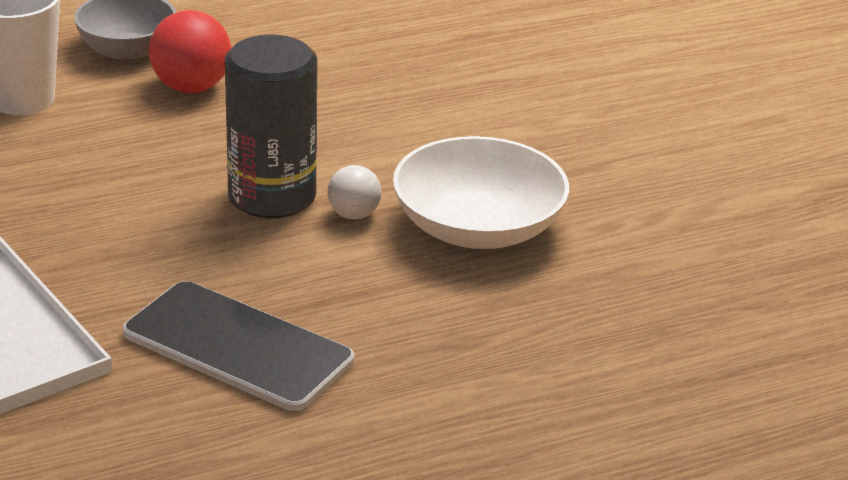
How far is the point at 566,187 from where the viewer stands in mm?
1333

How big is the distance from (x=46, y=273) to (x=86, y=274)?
2.8 cm

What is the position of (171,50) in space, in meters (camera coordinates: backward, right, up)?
(-1.455, -0.201, 0.151)

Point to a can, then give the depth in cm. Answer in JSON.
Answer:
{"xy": [271, 125], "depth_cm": 130.0}

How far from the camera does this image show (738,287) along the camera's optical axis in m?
1.300

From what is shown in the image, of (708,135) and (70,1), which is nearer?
(708,135)

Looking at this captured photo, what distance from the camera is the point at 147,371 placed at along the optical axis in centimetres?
119.5

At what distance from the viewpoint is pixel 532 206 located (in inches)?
53.61

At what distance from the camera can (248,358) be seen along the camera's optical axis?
1.197 meters

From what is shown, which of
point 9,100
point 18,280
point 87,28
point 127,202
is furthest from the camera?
point 87,28

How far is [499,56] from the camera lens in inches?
61.85

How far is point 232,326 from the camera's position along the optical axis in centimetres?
122.5

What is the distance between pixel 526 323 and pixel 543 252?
0.290ft

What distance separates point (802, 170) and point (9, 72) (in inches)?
24.64

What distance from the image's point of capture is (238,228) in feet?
4.387

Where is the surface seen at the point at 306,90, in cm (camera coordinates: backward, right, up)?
(-129.9, -8.3, 10.6)

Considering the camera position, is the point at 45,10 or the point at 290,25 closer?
the point at 45,10

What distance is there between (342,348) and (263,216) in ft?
0.568

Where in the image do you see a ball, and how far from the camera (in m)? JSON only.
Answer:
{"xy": [354, 192], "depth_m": 1.327}
